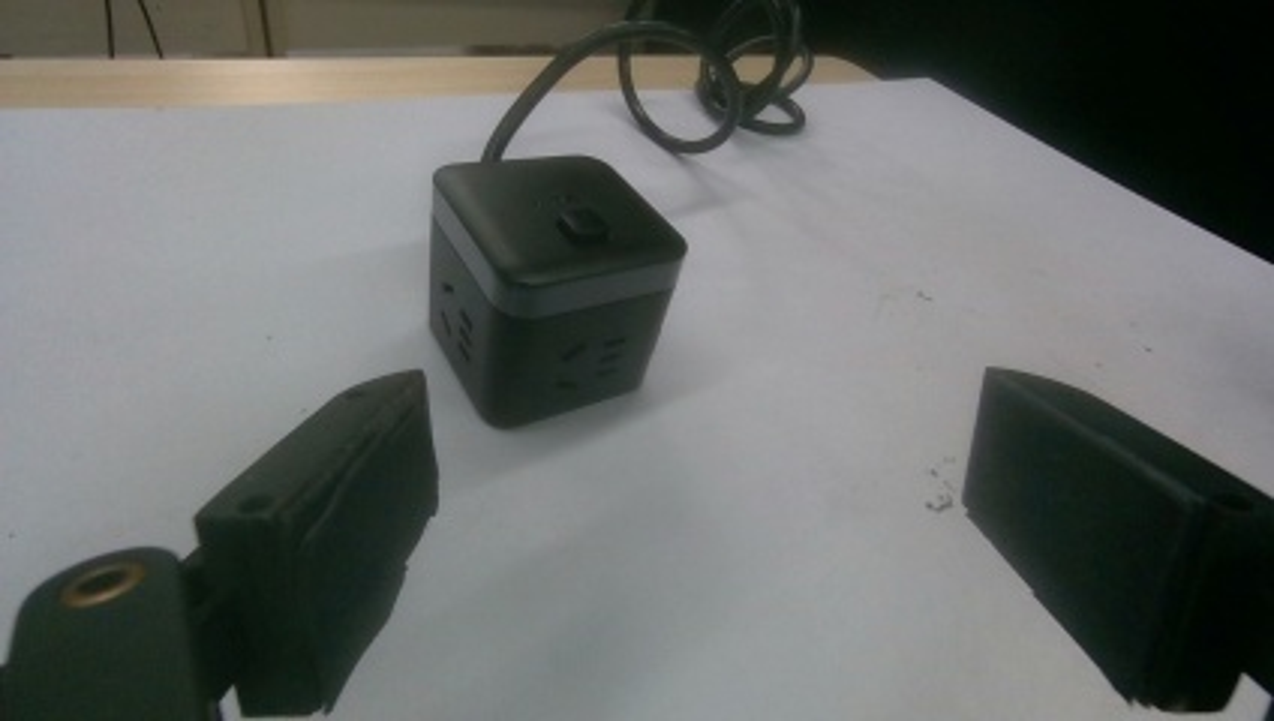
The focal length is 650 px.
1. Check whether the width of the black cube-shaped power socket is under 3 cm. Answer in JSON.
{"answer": false}
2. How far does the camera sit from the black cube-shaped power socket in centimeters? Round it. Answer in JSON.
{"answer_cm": 17}
